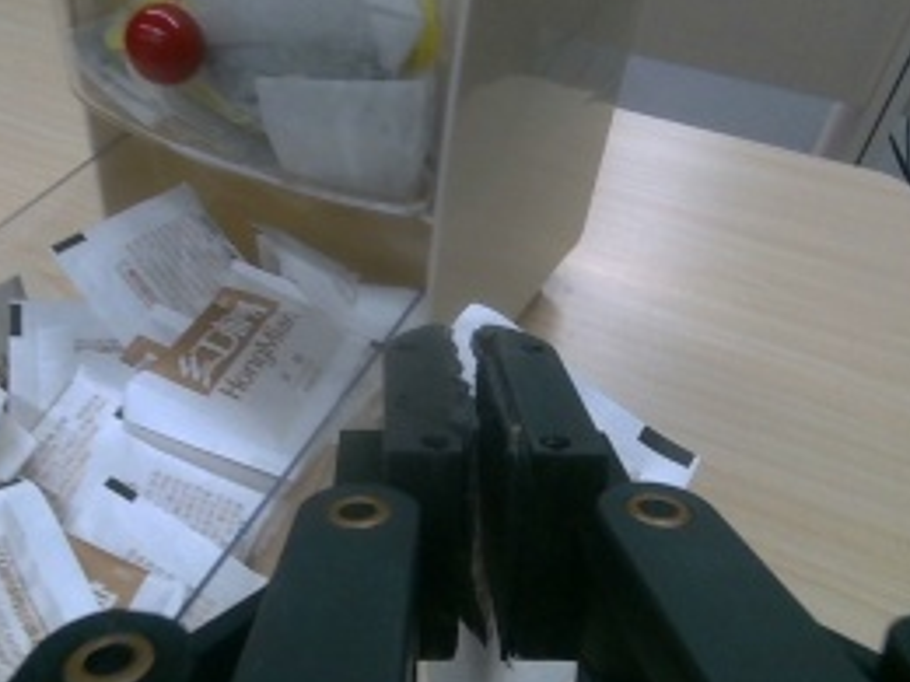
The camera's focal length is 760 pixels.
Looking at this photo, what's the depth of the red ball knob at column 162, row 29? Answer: Estimated at 16.3 cm.
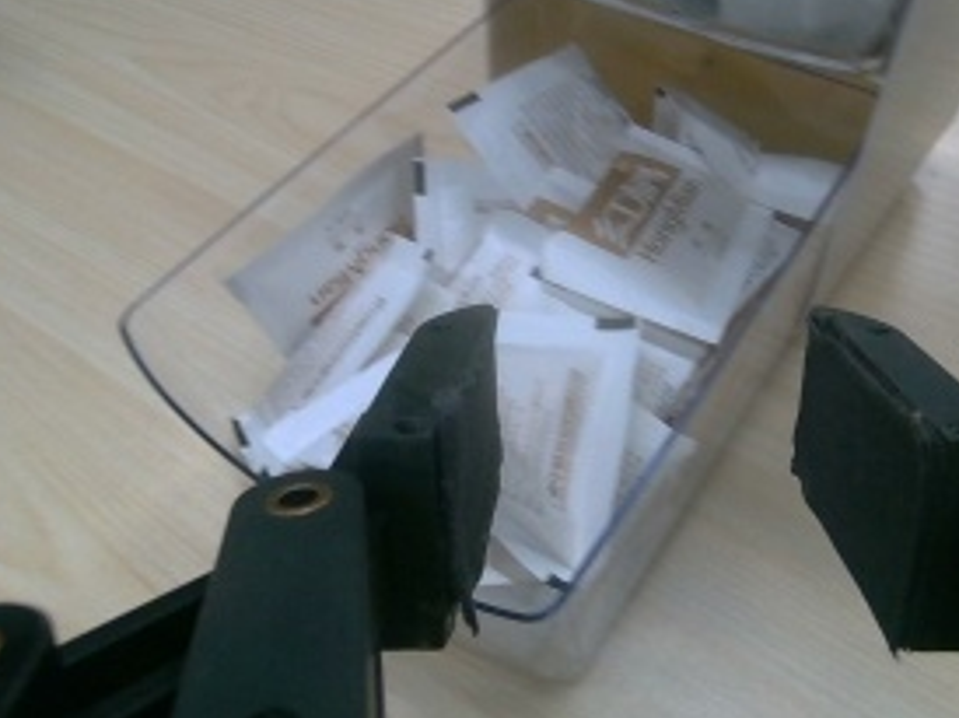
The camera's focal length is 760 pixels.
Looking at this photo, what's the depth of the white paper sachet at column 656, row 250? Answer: Estimated at 19.6 cm.
